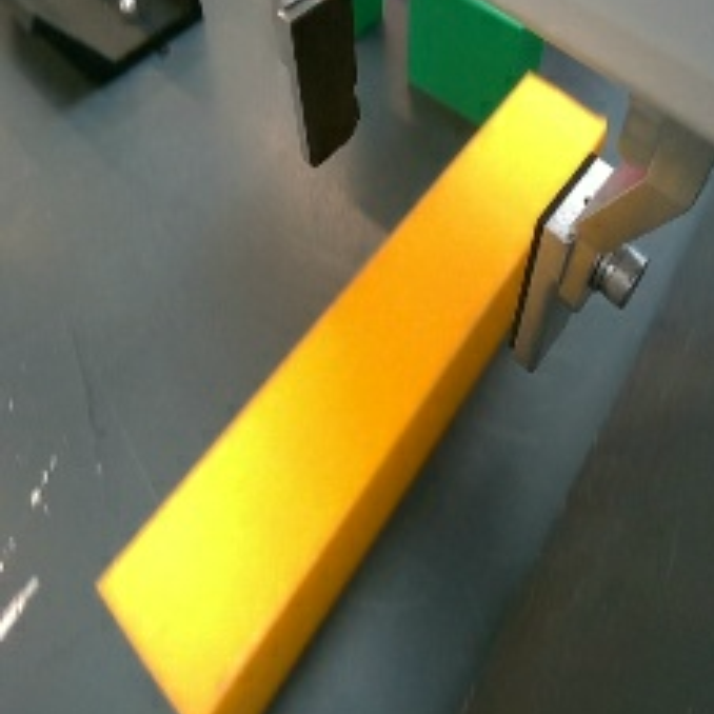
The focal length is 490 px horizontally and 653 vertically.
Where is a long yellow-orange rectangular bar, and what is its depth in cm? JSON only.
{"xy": [219, 595], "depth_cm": 11.6}
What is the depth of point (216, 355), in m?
0.19
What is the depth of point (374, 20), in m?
0.29
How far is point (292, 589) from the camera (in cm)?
11.7
